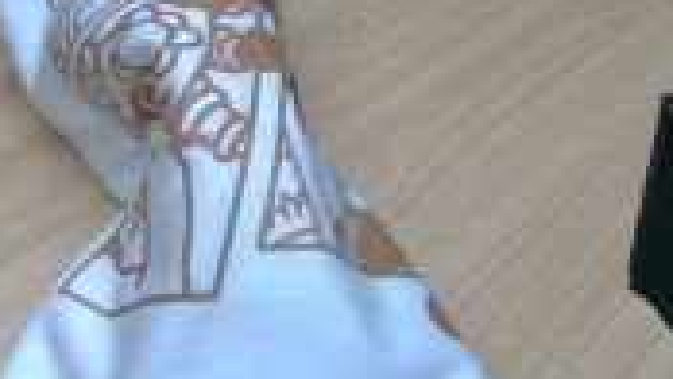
- straight-line distance the rolled white printed shirt located at (222, 311) to the spot at (237, 361): 1.3 cm
- the rolled white printed shirt located at (222, 311) depth (from camera): 20.6 cm
- farther object (the spot at (574, 71) | the spot at (94, 377)): The spot at (574, 71)
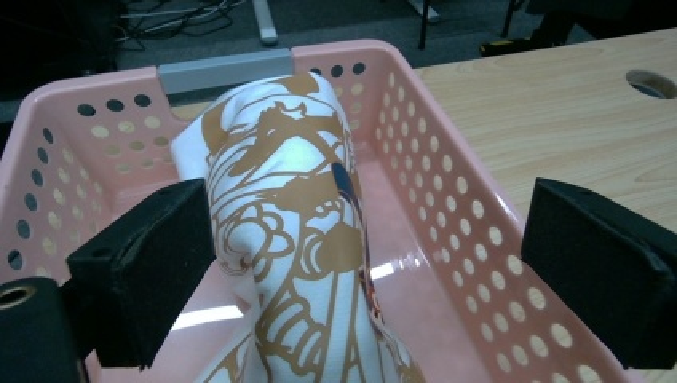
- straight-line distance the spot at (125, 48) to the grey label strip located at (222, 71): 156.2 cm
- the spot at (125, 48) depth (from camera): 143.2 cm
- farther object (the spot at (412, 31) | the grey label strip located at (222, 71)): The spot at (412, 31)
